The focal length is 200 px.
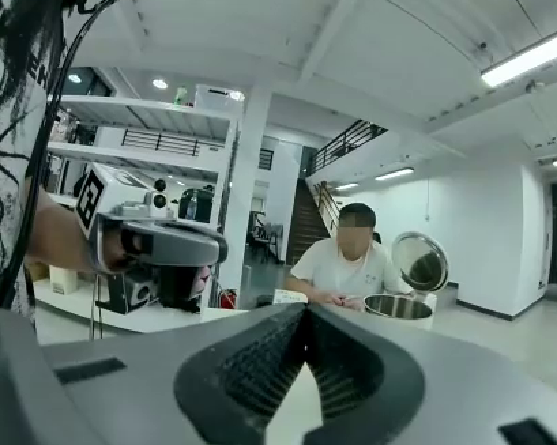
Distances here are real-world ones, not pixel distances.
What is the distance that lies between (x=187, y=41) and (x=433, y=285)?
291.8 centimetres

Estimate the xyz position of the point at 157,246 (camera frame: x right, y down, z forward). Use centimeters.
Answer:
(-10.7, 2.2, 17.2)

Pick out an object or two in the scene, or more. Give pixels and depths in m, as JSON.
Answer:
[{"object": "kettle", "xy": [399, 305], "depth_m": 0.349}]

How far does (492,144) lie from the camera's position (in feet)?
7.09

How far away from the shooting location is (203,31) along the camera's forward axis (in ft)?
5.33

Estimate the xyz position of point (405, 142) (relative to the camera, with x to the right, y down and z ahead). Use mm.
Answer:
(2189, -1397, 2987)

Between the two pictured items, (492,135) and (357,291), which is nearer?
(357,291)

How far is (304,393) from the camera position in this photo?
1.182 feet

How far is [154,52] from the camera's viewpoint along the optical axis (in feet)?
5.90

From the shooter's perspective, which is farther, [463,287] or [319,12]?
[463,287]

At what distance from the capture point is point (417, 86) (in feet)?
5.80

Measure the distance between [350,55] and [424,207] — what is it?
11.334ft

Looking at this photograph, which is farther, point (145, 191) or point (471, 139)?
point (471, 139)

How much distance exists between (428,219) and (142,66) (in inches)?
211.65

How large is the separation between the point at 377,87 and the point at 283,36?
1.29m

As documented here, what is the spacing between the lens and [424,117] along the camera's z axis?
230.2 cm

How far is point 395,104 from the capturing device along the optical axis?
223.2 centimetres

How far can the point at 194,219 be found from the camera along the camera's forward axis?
153.5cm
